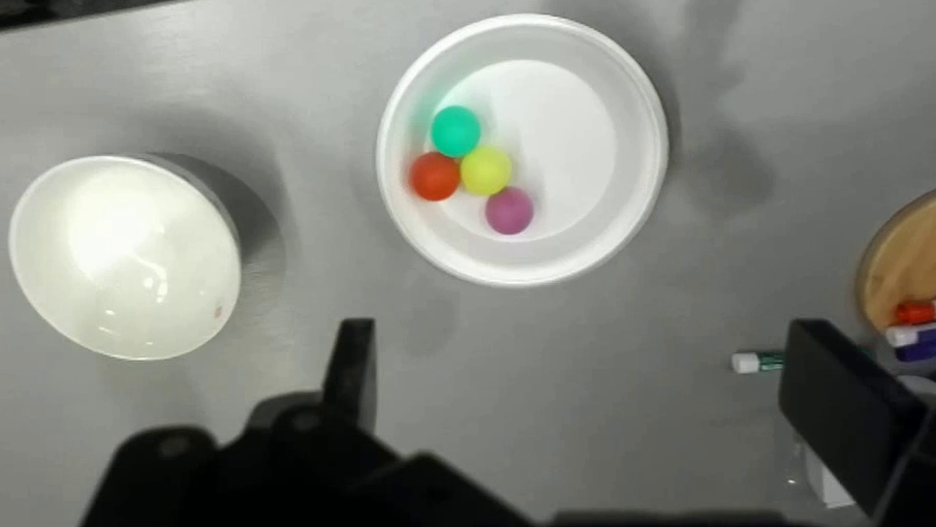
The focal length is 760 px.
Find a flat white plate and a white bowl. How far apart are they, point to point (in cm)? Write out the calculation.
Flat white plate: pixel (525, 271), depth: about 63.2 cm
White bowl: pixel (121, 260), depth: about 64.3 cm
Offset across the image: about 34.1 cm
Depth offset = 64.3 - 63.2 = 1.1 cm
Straight-line distance = sqrt(offset across the image^2 + depth offset^2) = sqrt(34.1^2 + 1.1^2) = 34.1 cm
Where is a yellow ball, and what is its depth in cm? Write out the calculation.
Location: (485, 169)
Opposite edges: (460, 171), (511, 171)
Span in the image = 511 - 460 = 51 px
Real span: about 4.0 cm
Depth = focal length * real span / span in the image = 760 * 4.0 / 51 = 59.6 cm
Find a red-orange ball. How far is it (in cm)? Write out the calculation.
Location: (435, 176)
Opposite edges: (408, 176), (460, 176)
Span in the image = 460 - 408 = 52 px
Real span: about 4.0 cm
Depth = focal length * real span / span in the image = 760 * 4.0 / 52 = 58.5 cm
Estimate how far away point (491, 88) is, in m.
0.586
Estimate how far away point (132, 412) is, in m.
0.738
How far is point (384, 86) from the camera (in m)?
0.590
